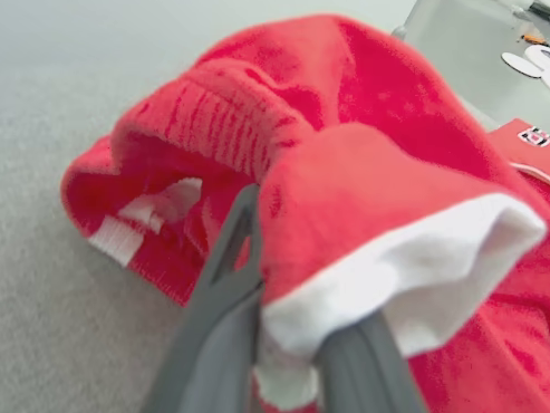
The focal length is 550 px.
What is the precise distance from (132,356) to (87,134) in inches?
5.21

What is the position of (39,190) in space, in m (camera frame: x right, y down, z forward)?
(-0.101, -0.007, 0.233)

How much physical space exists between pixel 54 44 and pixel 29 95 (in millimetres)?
384

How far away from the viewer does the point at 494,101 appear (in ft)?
5.695

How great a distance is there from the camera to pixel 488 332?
5.30 inches

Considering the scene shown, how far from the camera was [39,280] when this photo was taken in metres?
0.199

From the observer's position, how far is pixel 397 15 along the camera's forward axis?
1.019m

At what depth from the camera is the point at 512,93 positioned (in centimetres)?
183.9

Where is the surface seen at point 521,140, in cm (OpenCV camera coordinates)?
(19.7, -5.3, 43.6)

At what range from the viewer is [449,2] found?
7.984 feet

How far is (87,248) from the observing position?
0.715 ft

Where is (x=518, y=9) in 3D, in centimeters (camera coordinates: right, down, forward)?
(124.6, -101.1, 275.2)

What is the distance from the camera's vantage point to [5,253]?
20.3cm

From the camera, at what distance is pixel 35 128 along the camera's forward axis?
0.266 meters
